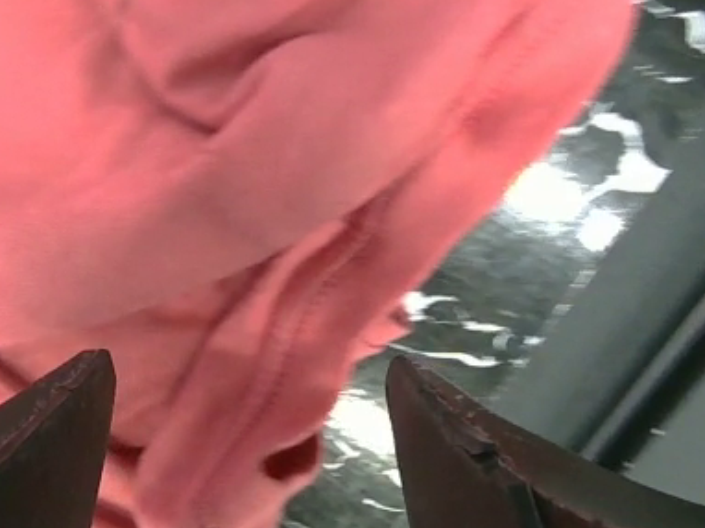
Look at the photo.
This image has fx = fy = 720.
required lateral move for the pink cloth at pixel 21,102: left
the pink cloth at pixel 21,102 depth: 0.187 m
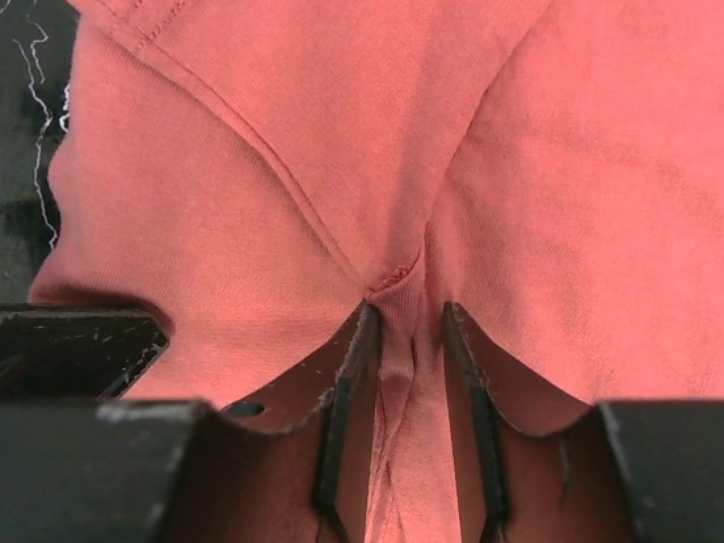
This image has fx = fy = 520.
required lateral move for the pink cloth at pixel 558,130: right
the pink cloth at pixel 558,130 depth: 0.138 m
